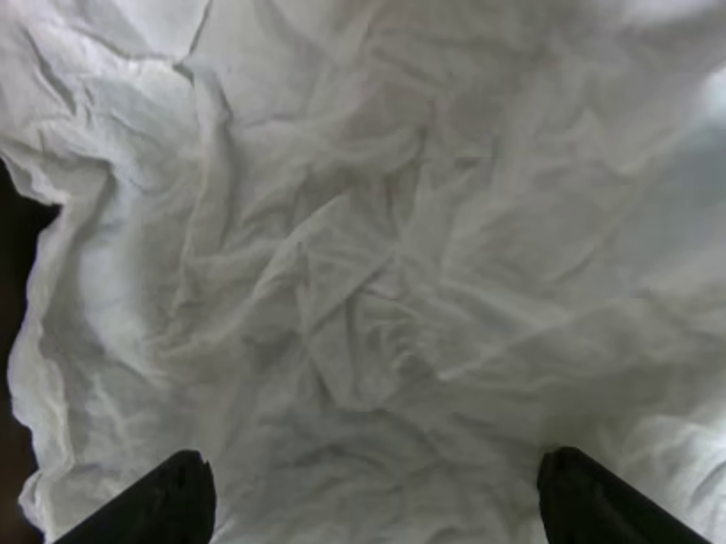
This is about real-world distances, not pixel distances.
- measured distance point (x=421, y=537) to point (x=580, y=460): 3.0cm
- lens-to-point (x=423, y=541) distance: 9.6cm
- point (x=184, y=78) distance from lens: 9.9cm
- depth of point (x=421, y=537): 9.6cm
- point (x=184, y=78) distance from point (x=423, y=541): 8.9cm
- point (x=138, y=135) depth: 9.9cm
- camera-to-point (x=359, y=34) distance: 9.6cm
